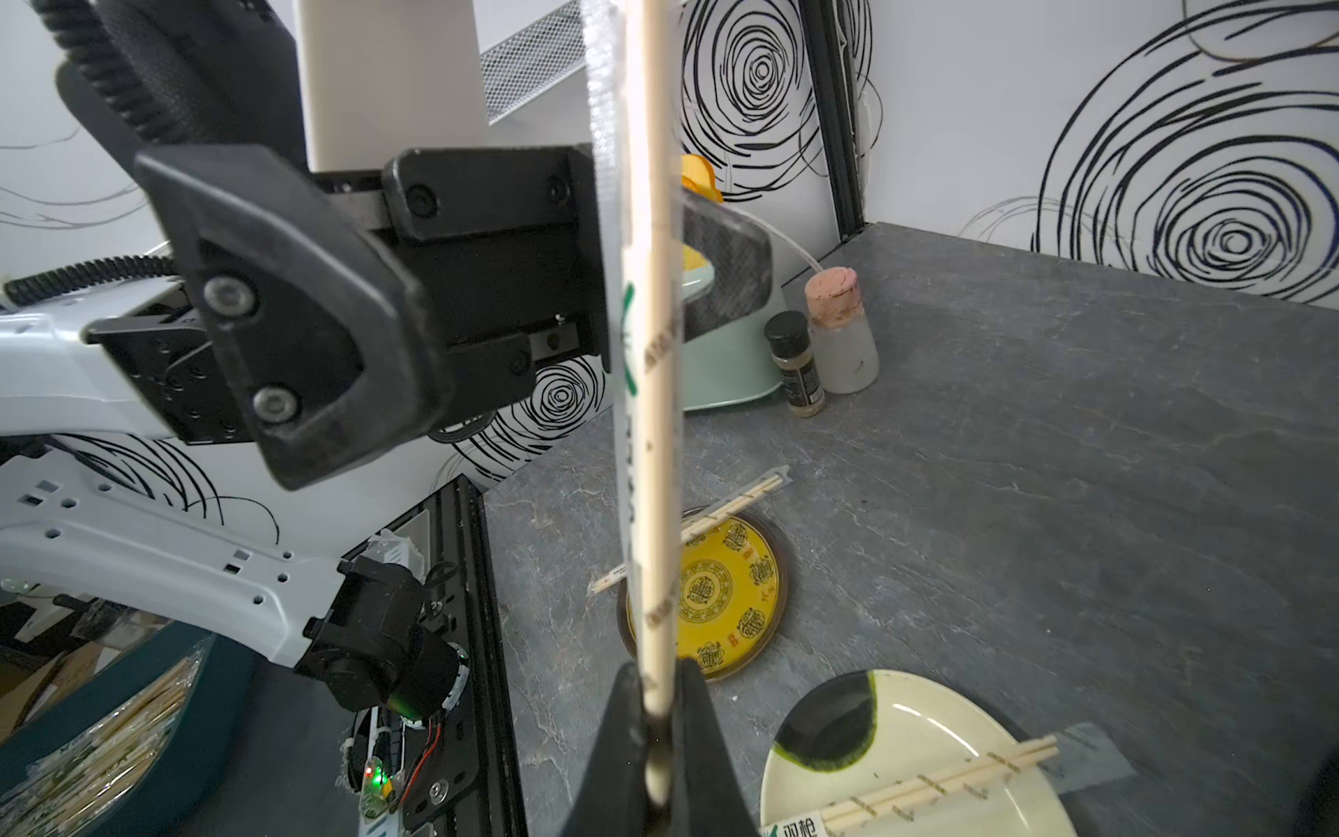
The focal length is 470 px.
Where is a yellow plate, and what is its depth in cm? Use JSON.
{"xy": [732, 570], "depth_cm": 40.7}
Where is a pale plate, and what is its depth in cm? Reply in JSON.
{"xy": [932, 727], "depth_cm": 27.6}
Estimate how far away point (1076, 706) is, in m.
0.264
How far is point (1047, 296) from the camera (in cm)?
47.7
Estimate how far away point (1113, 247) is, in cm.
48.7
